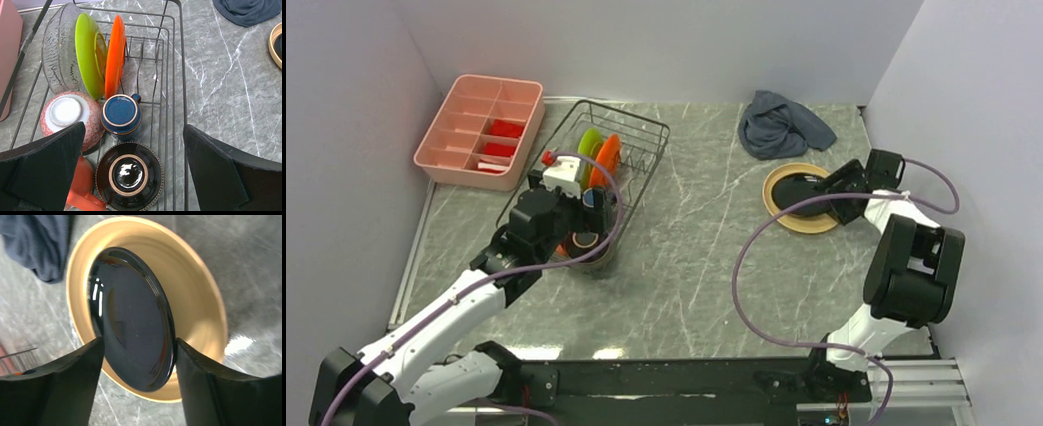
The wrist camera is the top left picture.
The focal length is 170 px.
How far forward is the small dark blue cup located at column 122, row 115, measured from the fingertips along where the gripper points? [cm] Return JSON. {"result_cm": 6.5}
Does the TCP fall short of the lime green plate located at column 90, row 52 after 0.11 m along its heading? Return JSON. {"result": true}
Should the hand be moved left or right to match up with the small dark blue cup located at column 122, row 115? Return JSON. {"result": "left"}
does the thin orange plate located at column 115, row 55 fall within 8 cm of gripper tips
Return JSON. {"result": false}
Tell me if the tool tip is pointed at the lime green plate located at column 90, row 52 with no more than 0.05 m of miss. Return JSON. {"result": false}
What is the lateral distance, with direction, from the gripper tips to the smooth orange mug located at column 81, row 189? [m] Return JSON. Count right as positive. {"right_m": -0.067}
